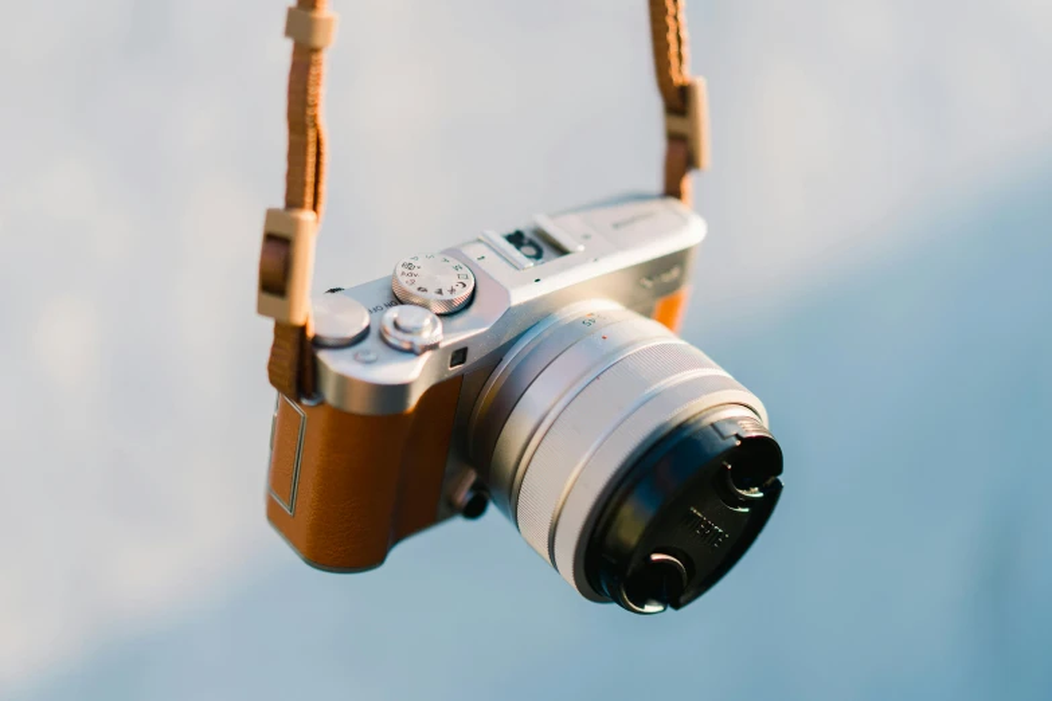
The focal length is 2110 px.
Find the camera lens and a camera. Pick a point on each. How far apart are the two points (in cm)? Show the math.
Camera lens: pixel (625, 455), depth ≈ 47.9 cm
Camera: pixel (530, 410), depth ≈ 49.6 cm
Gap across the image ≈ 2.4 cm
Depth gap = 49.6 − 47.9 = 1.7 cm
Total distance = √(gap across the image² + depth gap²) = √(2.4² + 1.7²) = 2.9 cm
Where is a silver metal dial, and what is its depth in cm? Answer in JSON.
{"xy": [433, 282], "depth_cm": 49.2}
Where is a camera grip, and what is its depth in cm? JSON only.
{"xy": [358, 477], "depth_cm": 48.9}
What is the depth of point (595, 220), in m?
0.530
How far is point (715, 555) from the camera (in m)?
0.512
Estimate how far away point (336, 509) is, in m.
0.496
